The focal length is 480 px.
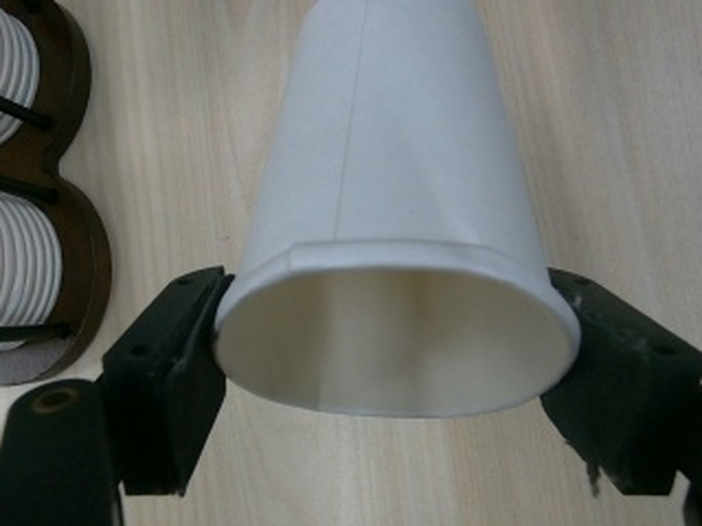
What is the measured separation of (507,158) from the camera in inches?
3.02

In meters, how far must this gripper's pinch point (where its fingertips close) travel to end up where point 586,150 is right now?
0.116

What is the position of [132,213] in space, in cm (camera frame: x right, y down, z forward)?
(-10.5, -2.4, 22.5)

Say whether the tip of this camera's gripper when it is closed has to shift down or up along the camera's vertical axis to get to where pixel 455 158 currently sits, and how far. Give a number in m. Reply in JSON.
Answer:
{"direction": "up", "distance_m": 0.023}

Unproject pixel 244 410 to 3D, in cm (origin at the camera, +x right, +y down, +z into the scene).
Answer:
(-4.6, 6.4, 20.3)

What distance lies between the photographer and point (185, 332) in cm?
7.3

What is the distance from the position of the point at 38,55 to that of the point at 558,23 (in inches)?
9.48

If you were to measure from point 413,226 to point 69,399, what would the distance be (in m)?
0.052

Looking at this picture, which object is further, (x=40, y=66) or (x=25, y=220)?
(x=40, y=66)

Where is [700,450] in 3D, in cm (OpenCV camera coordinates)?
(4.5, 2.4, 6.2)

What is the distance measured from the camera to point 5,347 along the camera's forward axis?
0.212 meters

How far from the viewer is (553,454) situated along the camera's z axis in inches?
6.81

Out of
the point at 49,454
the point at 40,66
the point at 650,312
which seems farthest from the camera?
the point at 40,66

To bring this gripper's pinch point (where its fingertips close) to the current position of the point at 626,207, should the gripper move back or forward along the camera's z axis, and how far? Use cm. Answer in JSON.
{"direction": "forward", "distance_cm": 6.1}

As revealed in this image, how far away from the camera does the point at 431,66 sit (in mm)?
81

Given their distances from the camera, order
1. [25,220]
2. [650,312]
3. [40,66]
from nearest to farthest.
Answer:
1. [650,312]
2. [25,220]
3. [40,66]

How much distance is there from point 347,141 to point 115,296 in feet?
0.630

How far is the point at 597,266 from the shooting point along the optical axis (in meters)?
0.175

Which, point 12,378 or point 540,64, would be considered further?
point 12,378

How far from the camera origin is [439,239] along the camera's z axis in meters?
0.060

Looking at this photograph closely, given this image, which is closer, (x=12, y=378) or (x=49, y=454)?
(x=49, y=454)

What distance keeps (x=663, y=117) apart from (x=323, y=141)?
159 mm

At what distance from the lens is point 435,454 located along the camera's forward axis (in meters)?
0.183

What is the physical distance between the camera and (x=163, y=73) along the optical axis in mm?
227

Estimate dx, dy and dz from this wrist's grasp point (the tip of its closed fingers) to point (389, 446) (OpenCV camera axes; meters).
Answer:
(0.008, 0.064, 0.073)

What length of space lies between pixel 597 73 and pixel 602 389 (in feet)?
0.508
